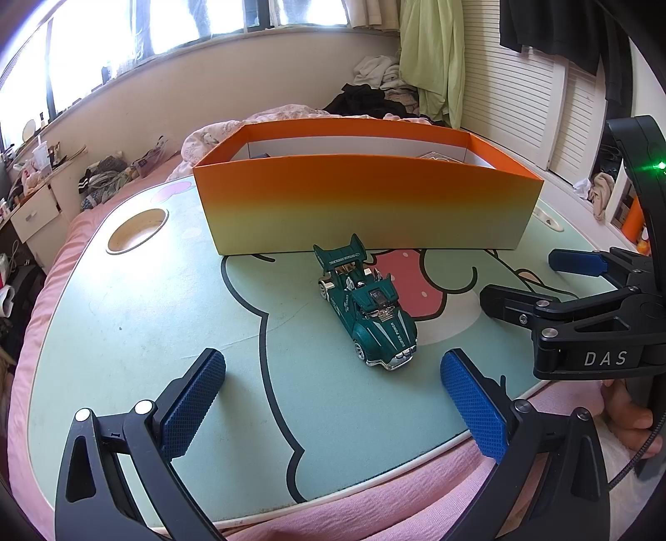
How far is the surface at 206,313 from where the picture was taken, in inches? Roughly is fine. Tell me briefly.
=> Close to 5 in.
The surface at 306,89 or the surface at 381,127: which one is farther away from the camera? Tell me briefly.
=> Probably the surface at 306,89.
What's the distance to the surface at 410,318 from the camera position, in inches? Roughly is fine. Tell me briefly.
=> Depth: 4 in.
